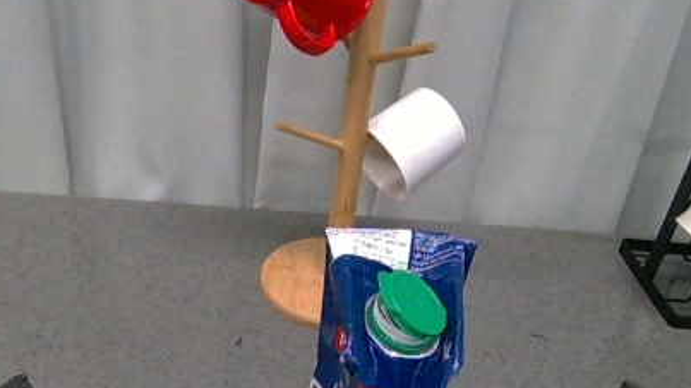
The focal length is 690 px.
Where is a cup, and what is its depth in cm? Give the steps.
Pixel: (417, 136)
Opposite edges: (384, 110), (434, 171)
Apparent size = √((434 - 384)² + (171 - 110)²) = 79 px
True size ≈ 6.2 cm
Depth = focal length × true size / apparent size = 690 × 6.2 / 79 = 54.2 cm
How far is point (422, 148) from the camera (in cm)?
52.9
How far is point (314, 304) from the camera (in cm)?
57.6
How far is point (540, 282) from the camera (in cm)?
64.7
